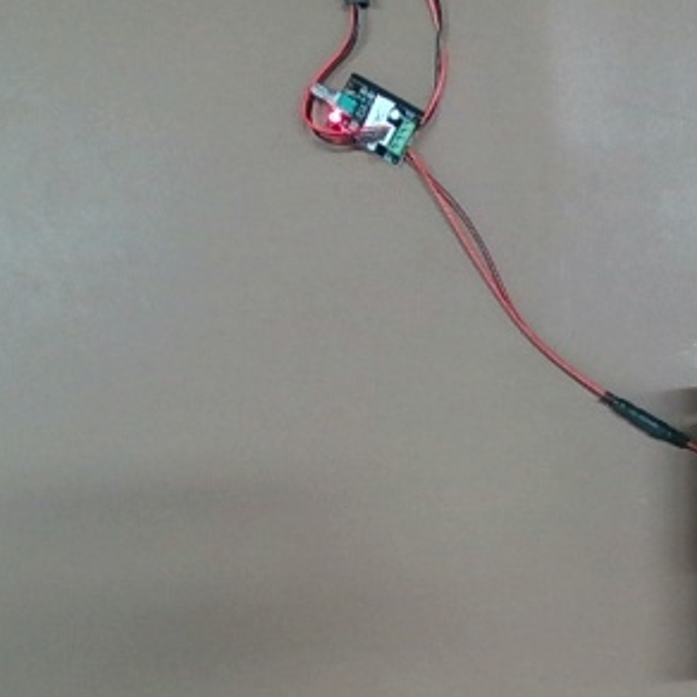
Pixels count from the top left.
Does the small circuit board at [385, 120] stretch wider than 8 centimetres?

No

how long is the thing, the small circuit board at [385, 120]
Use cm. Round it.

5

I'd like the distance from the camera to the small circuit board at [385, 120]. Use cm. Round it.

54

